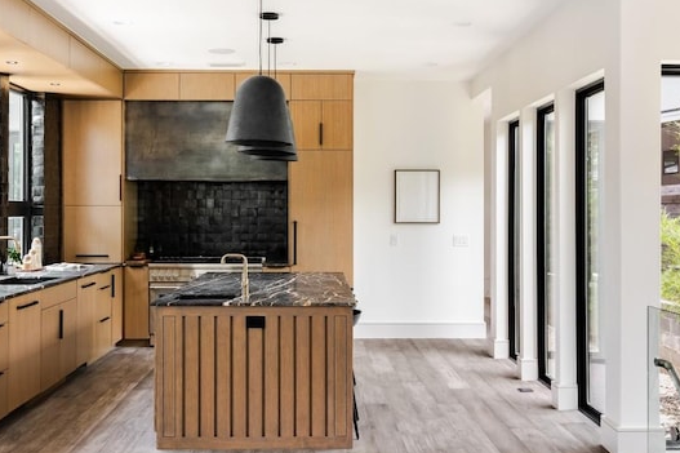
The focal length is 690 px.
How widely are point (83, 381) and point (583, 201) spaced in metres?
4.21

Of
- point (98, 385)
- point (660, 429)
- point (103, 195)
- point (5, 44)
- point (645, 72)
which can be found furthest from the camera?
point (103, 195)

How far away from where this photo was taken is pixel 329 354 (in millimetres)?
4066

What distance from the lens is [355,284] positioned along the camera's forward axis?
760 centimetres

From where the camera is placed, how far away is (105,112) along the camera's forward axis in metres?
7.06

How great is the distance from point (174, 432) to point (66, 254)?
364cm

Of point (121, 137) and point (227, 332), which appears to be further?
point (121, 137)

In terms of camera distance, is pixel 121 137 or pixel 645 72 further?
pixel 121 137

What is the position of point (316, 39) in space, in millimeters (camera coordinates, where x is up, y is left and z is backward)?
(1587, 197, -5792)

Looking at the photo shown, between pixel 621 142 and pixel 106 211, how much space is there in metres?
5.08

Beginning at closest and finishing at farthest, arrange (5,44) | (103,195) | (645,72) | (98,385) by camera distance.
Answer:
(645,72)
(5,44)
(98,385)
(103,195)

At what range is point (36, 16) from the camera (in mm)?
4821

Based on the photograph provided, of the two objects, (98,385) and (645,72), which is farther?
(98,385)

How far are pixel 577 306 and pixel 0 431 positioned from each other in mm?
3938

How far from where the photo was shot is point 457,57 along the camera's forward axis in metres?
6.49

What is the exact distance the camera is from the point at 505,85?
626 centimetres

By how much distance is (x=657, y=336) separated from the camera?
9.76 feet

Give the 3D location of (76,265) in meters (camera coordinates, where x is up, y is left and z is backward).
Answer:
(-0.37, 2.52, -6.53)

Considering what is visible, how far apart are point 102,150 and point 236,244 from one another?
173 cm

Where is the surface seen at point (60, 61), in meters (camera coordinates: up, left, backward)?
(1.30, 2.21, -5.35)

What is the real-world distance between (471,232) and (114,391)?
4.16 metres

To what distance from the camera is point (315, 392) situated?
4.07 meters

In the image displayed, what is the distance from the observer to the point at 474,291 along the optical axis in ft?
25.2
